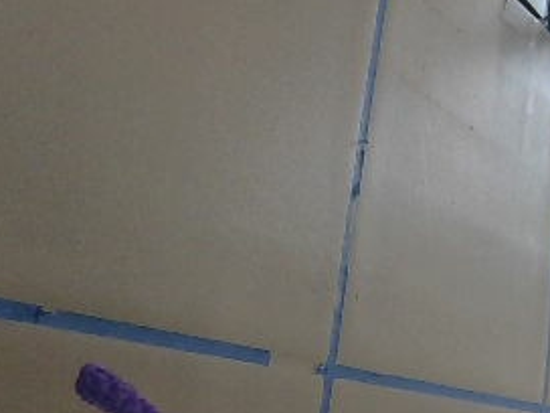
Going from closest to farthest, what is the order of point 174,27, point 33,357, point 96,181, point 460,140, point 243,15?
point 33,357, point 96,181, point 174,27, point 243,15, point 460,140

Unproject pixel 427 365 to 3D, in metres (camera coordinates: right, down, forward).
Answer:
(0.131, 0.136, 0.805)

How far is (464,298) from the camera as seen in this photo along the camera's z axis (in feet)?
2.818

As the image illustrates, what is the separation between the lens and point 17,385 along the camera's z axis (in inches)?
18.98

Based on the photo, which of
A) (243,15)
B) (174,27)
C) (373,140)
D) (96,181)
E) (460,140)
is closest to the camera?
(96,181)

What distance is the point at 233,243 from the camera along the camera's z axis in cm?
61.2

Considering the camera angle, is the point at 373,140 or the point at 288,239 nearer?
the point at 288,239

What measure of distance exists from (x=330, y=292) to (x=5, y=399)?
0.922 ft

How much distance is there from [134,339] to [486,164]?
46.4 cm

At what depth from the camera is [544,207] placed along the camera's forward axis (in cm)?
100.6

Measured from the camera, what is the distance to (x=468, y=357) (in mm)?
865

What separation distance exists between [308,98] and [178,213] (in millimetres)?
155

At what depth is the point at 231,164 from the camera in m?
0.610

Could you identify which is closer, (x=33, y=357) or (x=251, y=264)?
(x=33, y=357)

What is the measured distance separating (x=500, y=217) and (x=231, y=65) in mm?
412

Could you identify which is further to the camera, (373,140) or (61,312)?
(373,140)

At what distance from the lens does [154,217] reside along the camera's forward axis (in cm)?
55.7

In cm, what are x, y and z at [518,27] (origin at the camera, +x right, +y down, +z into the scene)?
(25.1, -18.4, 95.4)

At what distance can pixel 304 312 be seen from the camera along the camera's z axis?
67.0 centimetres

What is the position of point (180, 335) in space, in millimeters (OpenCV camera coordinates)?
(-57, 78, 574)

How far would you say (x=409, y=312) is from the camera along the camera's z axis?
2.564 feet

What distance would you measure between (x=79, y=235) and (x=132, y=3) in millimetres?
138

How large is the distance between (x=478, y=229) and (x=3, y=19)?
53.5 cm
